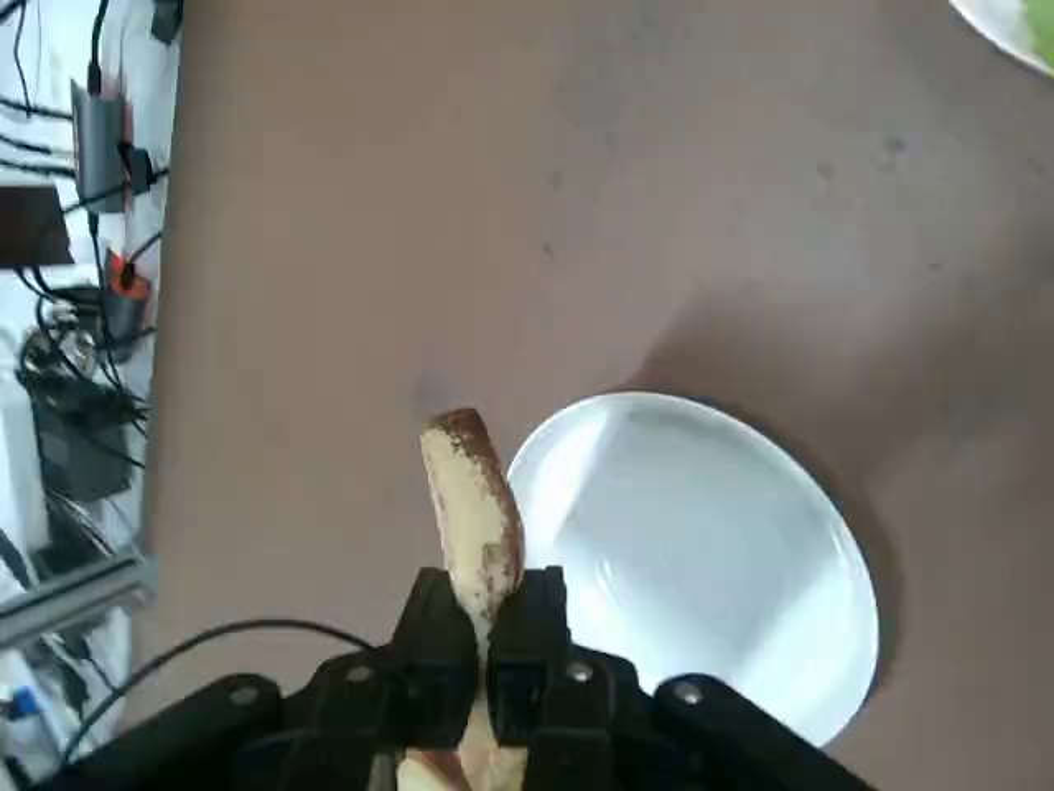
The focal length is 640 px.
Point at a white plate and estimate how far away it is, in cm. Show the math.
Location: (708, 559)
Opposite edges: (526, 440), (871, 676)
Apparent span = sqrt((871 - 526)^2 + (676 - 440)^2) = 418 px
Real span: about 17.7 cm
Distance = focal length * real span / apparent span = 640 * 17.7 / 418 = 27.1 cm
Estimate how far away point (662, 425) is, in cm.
28.2
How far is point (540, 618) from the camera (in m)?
0.119
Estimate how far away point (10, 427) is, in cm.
67.4
